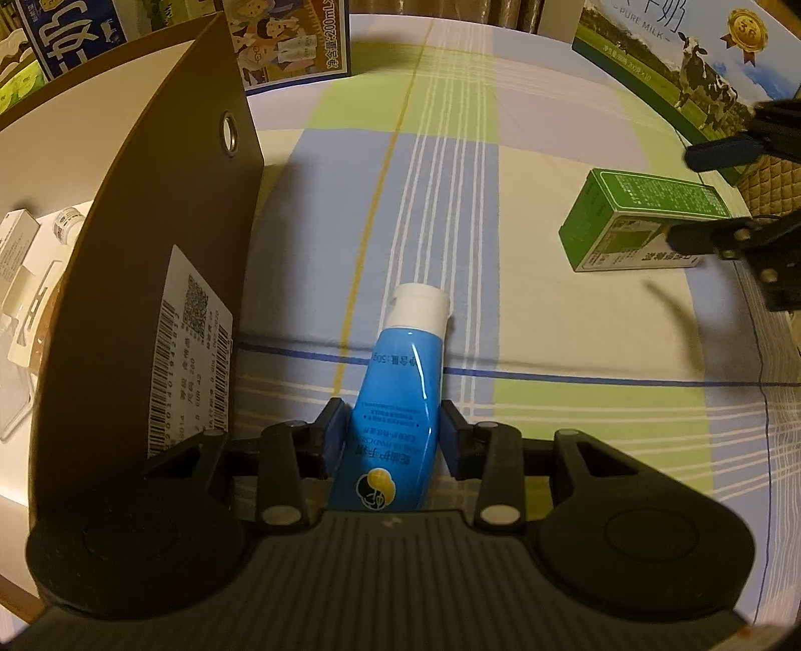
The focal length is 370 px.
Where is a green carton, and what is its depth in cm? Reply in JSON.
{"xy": [636, 231], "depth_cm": 16.5}
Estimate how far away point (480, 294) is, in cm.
19.3
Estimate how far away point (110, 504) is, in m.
0.051
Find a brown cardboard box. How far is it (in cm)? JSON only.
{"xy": [165, 241], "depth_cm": 10.5}
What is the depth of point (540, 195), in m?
0.226
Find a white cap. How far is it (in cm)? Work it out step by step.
Location: (419, 308)
Edges: (390, 303), (449, 315)
Apparent size = sqrt((449 - 390)^2 + (315 - 303)^2) = 60 px
Physical size: about 2.7 cm
Depth = focal length * physical size / apparent size = 370 * 2.7 / 60 = 16.7 cm
